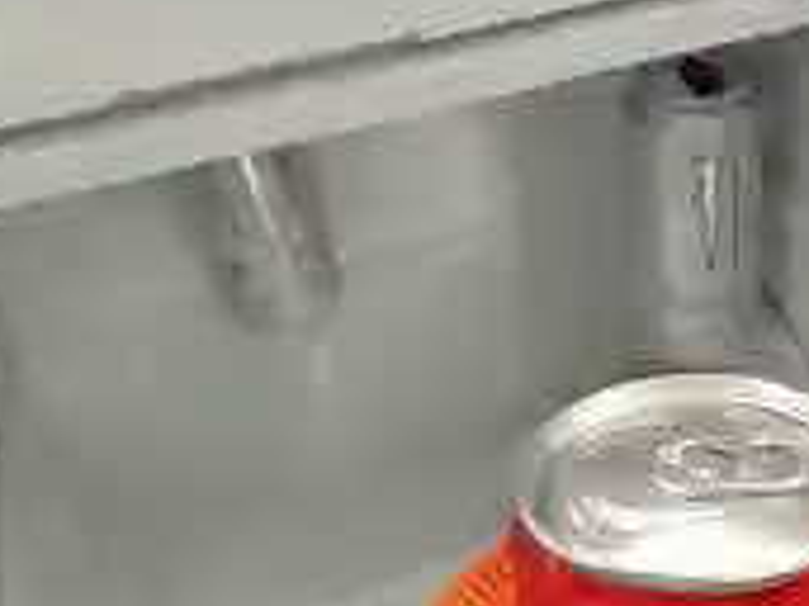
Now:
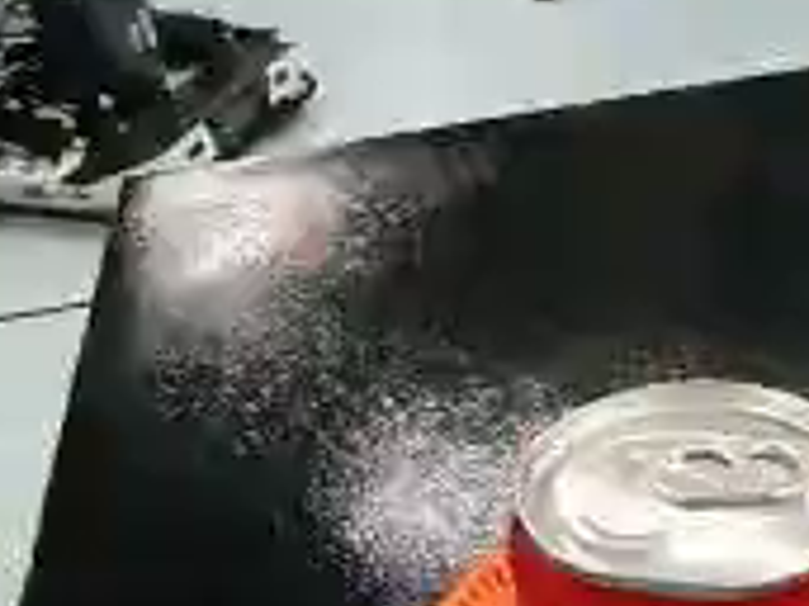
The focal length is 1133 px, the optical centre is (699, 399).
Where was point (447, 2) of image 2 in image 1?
out of view
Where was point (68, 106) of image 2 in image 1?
out of view
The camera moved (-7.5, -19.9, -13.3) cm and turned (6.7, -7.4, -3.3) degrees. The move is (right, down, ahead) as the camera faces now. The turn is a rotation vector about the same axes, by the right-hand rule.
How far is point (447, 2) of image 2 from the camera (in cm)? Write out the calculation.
Same point in image 1: out of view, so can't triangulate
Depth by eye ≈ 284.6 cm
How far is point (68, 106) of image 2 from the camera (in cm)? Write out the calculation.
Same point in image 1: out of view, so can't triangulate
Depth by eye ≈ 206.3 cm
